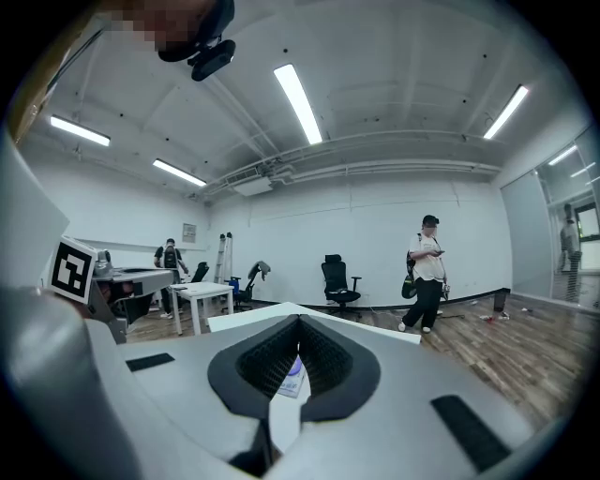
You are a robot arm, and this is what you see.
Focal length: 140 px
Prompt: Depth-wise, which is further back, the spot at column 238, row 221 or the pack at pixel column 292, row 375?
[A] the pack at pixel column 292, row 375
[B] the spot at column 238, row 221
Response: B

Prompt: The spot at column 372, row 307: more than 1m from the lens or not?
[A] Yes
[B] No
Response: A

Prompt: how far the spot at column 372, row 307 from the pack at pixel column 292, row 375
[A] 15.71m
[B] 8.65m
[C] 4.77m
[D] 2.63m
Response: D

Prompt: The spot at column 304, row 312 is how far from the camera?
[A] 1.56m
[B] 0.85m
Response: B

Prompt: What's the 3D distance the spot at column 401, row 237 to the spot at column 238, row 221?
[A] 7.59m
[B] 3.79m
Response: B

